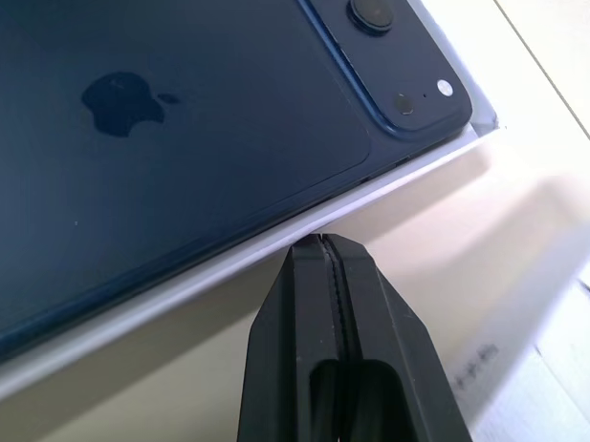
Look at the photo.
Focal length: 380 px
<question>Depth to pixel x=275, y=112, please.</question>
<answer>96 millimeters, roughly.</answer>
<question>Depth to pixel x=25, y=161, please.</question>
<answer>74 millimeters, roughly.</answer>
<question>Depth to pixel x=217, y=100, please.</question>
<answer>91 millimeters, roughly.</answer>
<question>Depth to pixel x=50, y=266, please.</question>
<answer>69 millimeters, roughly.</answer>
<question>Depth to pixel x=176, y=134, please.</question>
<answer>85 millimeters, roughly.</answer>
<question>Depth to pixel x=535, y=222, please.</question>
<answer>151 millimeters, roughly.</answer>
